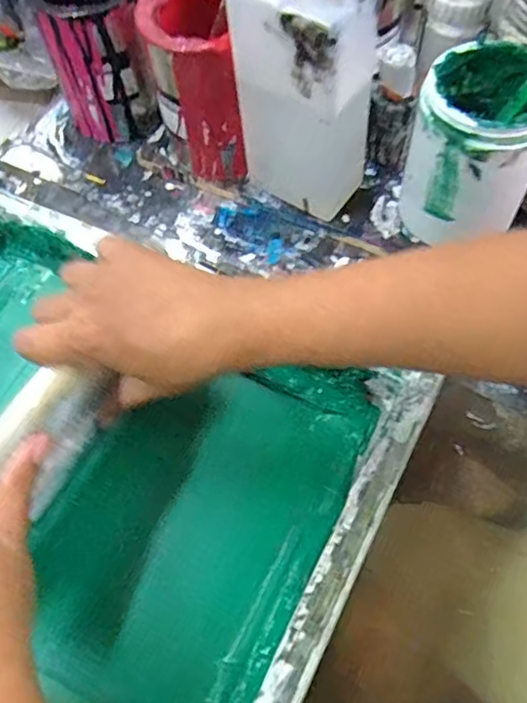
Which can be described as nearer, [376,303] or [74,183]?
[376,303]

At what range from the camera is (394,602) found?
674mm

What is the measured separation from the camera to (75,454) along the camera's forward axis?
0.41 m

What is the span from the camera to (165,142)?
59.5 centimetres

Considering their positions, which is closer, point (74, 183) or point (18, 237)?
point (18, 237)

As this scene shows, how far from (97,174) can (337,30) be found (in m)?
0.32

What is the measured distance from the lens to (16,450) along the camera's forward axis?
0.35m

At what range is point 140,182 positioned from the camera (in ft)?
1.97

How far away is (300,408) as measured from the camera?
0.46m

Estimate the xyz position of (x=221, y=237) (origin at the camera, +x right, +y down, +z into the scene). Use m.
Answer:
(-0.040, -0.109, 0.561)

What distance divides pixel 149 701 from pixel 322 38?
43.8 centimetres

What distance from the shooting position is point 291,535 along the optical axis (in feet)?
1.39

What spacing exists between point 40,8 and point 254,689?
0.56 m

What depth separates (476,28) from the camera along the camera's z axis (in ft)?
1.77

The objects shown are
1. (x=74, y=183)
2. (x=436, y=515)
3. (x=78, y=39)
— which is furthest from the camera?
(x=436, y=515)

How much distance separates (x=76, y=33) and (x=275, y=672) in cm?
53.2

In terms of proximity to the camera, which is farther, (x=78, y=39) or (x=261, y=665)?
(x=78, y=39)

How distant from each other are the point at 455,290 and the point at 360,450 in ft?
0.61

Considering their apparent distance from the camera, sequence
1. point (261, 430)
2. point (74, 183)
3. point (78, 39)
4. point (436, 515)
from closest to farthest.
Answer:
1. point (261, 430)
2. point (78, 39)
3. point (74, 183)
4. point (436, 515)

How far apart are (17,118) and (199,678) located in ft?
7.06

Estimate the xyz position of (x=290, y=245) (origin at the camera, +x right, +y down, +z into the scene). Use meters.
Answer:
(0.025, -0.100, 0.548)

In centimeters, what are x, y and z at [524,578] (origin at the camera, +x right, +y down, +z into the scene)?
(29.3, 25.4, 65.5)

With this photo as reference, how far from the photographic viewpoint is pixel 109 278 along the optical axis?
0.36 meters
